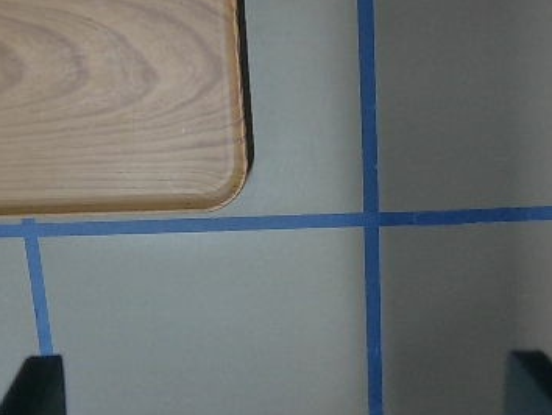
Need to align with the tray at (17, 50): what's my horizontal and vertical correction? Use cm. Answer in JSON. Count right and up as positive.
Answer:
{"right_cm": -15.3, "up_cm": 6.1}
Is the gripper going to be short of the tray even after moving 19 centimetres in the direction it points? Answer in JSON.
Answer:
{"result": true}
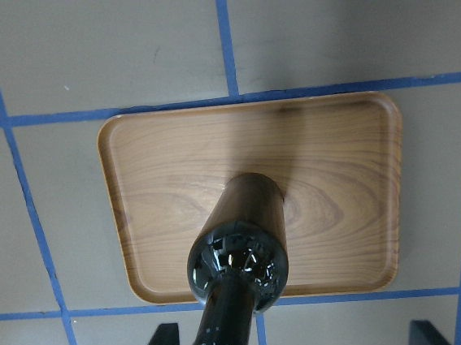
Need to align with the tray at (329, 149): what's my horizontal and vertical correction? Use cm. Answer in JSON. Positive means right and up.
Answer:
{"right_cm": 5.5, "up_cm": 7.9}
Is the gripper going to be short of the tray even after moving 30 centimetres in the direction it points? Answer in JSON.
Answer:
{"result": false}
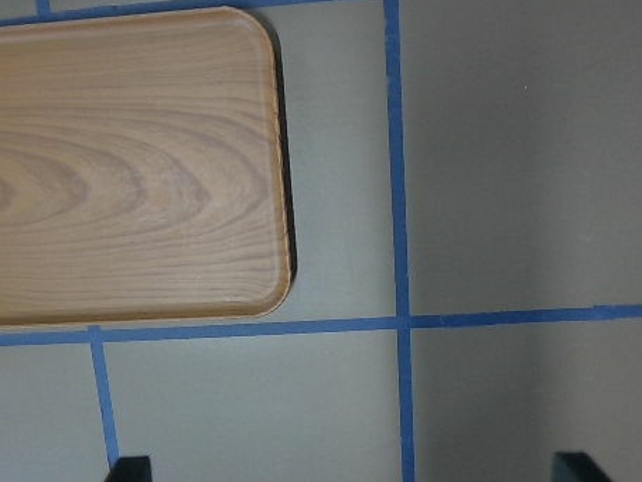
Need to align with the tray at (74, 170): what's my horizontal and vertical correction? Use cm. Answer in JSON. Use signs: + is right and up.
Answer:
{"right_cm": -17.2, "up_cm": 6.9}
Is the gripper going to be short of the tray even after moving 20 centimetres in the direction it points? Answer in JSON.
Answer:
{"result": true}
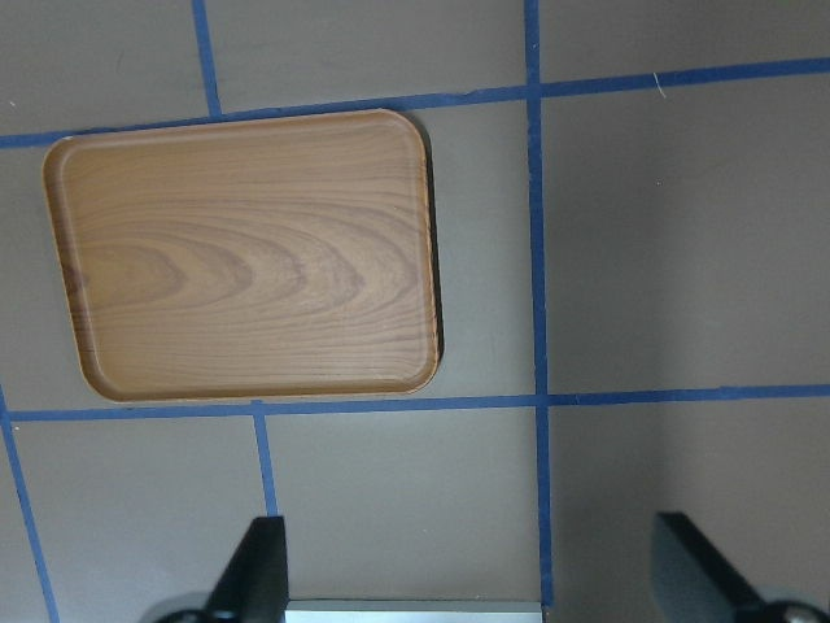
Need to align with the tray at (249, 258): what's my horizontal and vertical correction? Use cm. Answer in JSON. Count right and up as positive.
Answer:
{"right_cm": -15.0, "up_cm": 6.4}
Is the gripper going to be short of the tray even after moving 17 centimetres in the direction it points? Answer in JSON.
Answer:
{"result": true}
